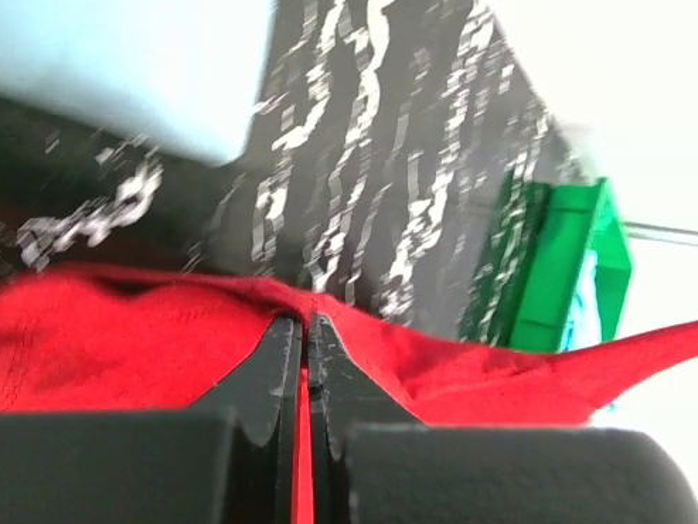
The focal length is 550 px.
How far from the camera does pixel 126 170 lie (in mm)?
230

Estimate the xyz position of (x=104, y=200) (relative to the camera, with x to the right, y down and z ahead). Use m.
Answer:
(-0.103, -0.026, 0.225)

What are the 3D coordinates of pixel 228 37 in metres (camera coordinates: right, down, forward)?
(-0.051, -0.094, 0.227)

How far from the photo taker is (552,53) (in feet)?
1.746

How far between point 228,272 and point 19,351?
0.371 ft

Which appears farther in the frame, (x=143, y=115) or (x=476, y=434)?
(x=143, y=115)

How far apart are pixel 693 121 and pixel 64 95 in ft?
2.005

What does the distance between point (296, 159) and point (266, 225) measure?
4.3 cm

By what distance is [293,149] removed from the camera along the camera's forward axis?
314 mm

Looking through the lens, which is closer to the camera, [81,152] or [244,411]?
[244,411]

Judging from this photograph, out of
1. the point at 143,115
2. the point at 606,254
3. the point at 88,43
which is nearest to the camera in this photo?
the point at 88,43

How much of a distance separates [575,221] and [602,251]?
0.915 ft

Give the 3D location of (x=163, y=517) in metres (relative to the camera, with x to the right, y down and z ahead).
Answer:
(-0.011, 0.015, 0.031)

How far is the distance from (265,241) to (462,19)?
0.269 meters

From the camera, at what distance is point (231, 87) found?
234 millimetres

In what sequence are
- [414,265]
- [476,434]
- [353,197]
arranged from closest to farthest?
[476,434]
[353,197]
[414,265]

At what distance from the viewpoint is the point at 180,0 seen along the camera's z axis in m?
0.206

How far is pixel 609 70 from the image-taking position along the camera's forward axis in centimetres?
53.4

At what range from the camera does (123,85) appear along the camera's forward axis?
195mm

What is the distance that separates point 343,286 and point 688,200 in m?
0.661

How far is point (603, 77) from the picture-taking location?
55.1cm

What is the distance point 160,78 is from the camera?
0.206 metres
